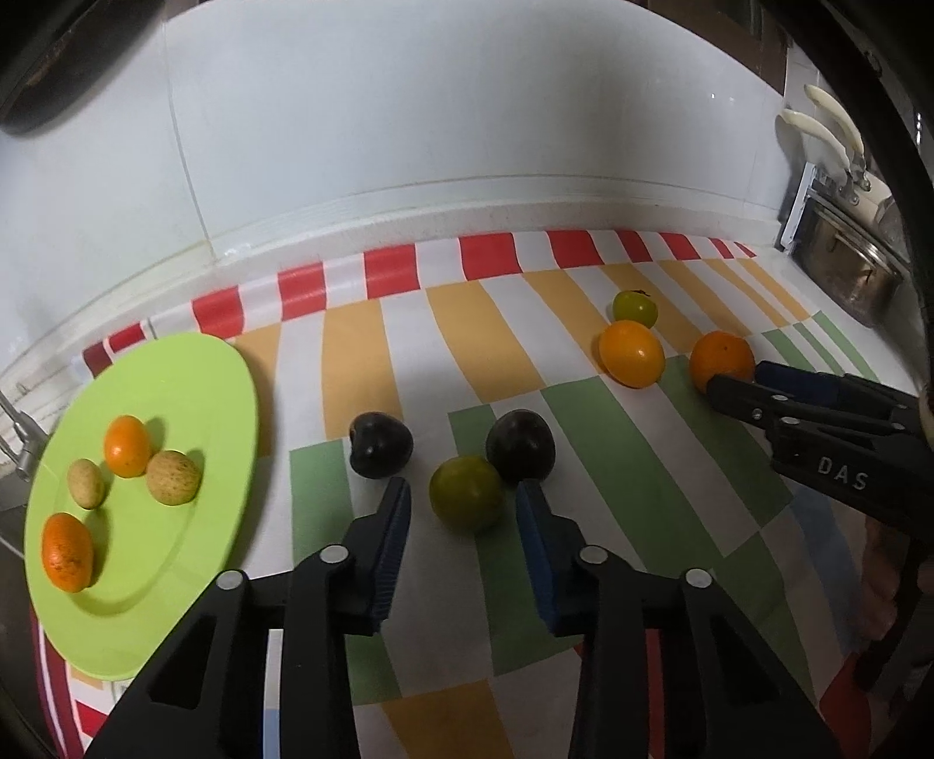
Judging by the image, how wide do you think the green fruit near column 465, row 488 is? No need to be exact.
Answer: 1 inch
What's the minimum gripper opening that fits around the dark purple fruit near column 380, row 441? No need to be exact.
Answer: 1 inch
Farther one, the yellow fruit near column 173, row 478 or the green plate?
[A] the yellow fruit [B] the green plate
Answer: [B]
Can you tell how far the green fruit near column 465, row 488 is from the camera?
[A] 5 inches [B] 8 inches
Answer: [A]
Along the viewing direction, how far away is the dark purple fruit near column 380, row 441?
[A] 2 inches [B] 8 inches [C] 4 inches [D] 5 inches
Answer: [D]
